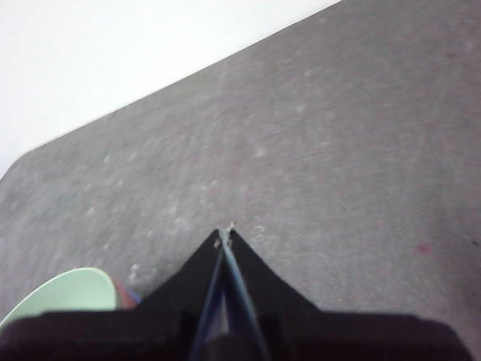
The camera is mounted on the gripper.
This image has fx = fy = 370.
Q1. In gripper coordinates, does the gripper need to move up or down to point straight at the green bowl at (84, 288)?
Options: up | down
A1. down

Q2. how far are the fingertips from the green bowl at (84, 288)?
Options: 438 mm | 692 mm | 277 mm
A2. 277 mm

